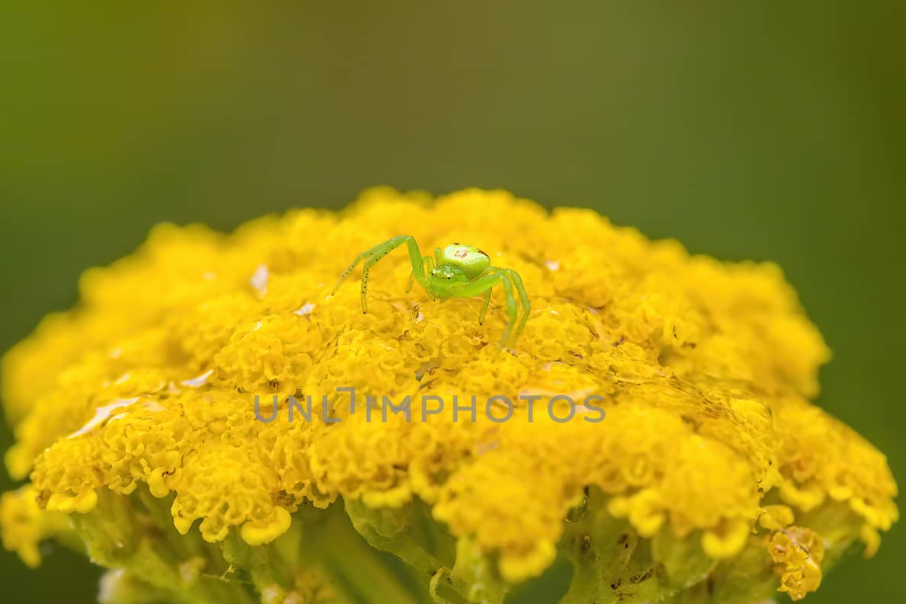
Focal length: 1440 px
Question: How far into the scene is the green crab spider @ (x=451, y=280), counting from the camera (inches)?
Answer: 3.9 in

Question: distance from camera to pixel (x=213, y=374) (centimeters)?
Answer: 10.3 cm

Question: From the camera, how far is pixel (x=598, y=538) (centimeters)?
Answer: 9.3 cm

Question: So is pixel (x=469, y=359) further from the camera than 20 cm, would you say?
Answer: no

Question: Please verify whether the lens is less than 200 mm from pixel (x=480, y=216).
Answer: yes

